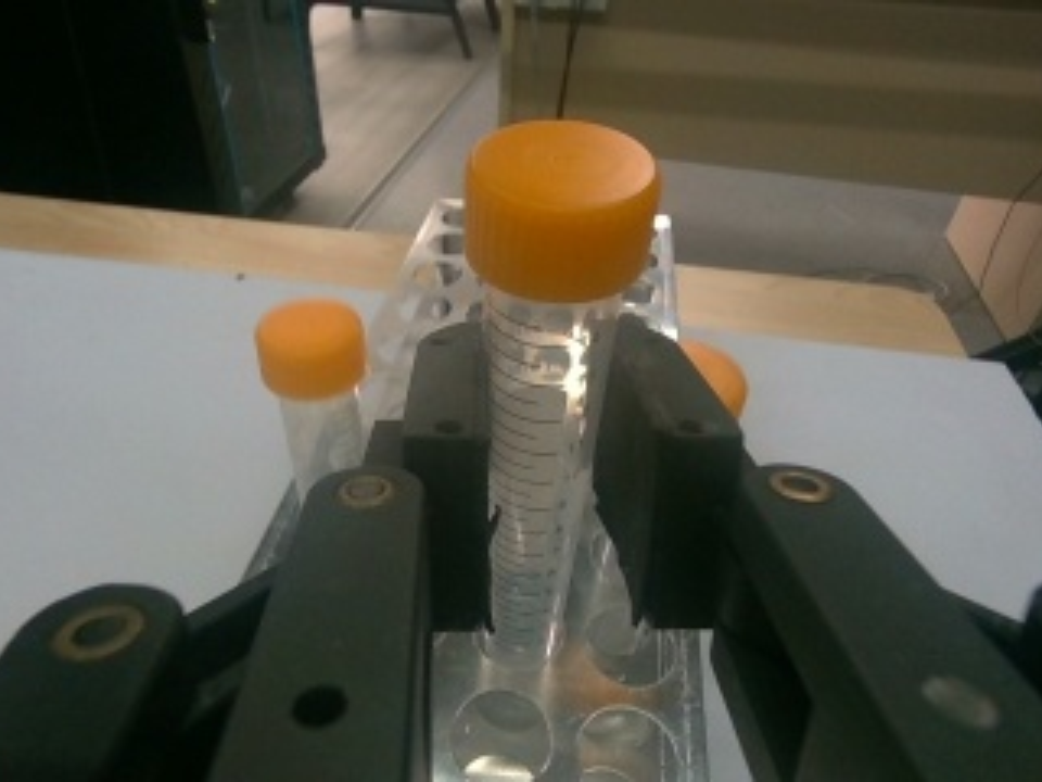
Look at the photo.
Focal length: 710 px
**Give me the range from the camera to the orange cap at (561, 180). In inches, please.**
2.5

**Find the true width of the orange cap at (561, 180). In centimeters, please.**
1.7

